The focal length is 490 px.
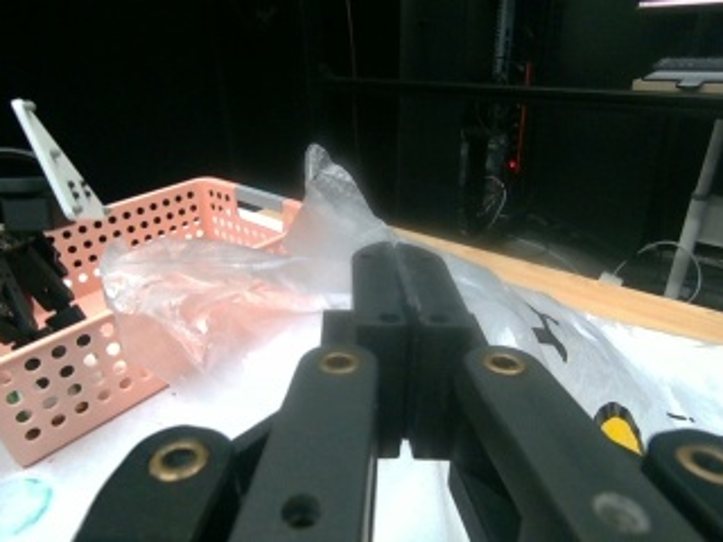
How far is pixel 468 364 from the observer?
7.4 cm

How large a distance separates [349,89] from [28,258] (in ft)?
3.849

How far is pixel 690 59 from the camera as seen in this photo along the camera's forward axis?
121.4 centimetres

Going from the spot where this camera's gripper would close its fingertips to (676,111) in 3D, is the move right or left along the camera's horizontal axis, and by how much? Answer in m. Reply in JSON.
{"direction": "right", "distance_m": 0.567}

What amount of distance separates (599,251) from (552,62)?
75.0cm

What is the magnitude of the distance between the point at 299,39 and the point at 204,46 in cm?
26.1

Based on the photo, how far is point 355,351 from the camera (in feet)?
0.246

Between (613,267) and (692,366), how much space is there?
159.1 centimetres

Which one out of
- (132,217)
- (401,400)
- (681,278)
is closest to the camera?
(401,400)

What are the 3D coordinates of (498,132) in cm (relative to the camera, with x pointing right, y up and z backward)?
(54.1, 55.1, -195.2)

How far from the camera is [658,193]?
1.605 m

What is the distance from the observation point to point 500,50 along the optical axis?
1.942 meters

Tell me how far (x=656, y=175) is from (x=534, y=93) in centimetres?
81.9

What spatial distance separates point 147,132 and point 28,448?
112.8cm

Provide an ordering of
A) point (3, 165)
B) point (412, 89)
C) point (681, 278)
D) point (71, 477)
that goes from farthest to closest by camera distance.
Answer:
point (681, 278) > point (412, 89) > point (3, 165) > point (71, 477)

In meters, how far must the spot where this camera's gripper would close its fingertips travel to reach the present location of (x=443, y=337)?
0.034

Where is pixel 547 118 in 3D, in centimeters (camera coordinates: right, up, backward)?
(71.9, 58.9, -190.2)

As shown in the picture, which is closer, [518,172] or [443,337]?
[443,337]

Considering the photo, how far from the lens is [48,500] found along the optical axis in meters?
0.281

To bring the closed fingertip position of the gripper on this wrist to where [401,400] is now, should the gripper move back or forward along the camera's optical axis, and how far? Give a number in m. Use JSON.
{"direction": "back", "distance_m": 0.027}

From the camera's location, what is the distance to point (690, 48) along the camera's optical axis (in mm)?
1603

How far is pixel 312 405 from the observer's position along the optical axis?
63 millimetres

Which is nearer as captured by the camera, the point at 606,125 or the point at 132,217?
the point at 132,217

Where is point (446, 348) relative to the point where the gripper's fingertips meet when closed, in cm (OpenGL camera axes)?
(0.7, -0.6, 3.3)

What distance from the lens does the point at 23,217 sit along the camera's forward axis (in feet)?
0.950

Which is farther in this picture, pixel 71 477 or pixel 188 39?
pixel 188 39

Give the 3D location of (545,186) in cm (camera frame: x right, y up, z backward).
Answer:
(74.3, 34.2, -199.2)
